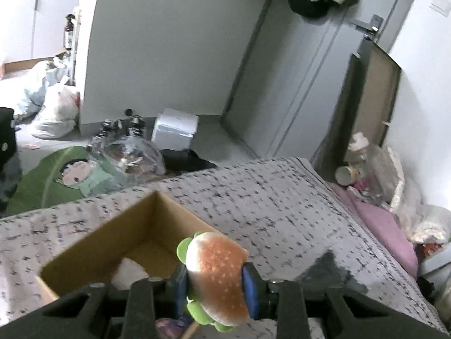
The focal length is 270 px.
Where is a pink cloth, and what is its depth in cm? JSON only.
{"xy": [379, 220], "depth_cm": 61.8}
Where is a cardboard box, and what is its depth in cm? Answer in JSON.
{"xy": [147, 233], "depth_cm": 38.6}
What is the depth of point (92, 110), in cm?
116.3
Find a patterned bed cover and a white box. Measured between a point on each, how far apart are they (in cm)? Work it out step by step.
Patterned bed cover: at (276, 207), depth ≈ 52.9 cm
White box: at (174, 128), depth ≈ 125.5 cm
Difference across the image ≈ 49.9 cm
Depth difference = 125.5 - 52.9 = 72.6 cm
Distance = sqrt(difference across the image^2 + depth difference^2) = sqrt(49.9^2 + 72.6^2) = 88.1 cm
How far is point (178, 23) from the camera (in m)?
1.049
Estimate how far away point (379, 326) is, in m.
0.061
